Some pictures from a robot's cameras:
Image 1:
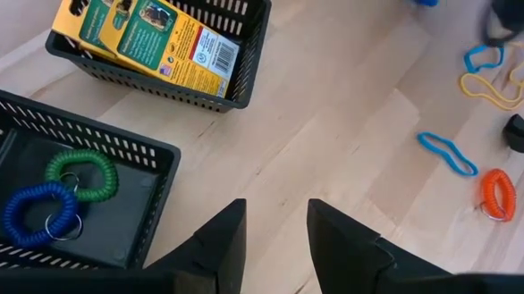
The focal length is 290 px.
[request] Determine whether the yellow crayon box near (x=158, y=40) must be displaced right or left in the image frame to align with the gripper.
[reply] right
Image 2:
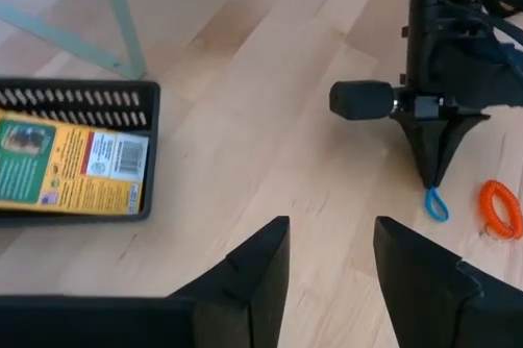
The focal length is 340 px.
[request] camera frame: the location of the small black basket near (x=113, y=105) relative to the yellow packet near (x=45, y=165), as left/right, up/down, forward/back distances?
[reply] 3.3 cm to the right, 4.9 cm up and 3.0 cm forward
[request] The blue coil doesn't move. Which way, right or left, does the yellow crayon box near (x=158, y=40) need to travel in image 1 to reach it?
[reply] left
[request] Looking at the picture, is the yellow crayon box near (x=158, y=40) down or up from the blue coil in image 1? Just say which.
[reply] up
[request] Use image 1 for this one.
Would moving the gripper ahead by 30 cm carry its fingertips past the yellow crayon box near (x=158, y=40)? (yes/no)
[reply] yes
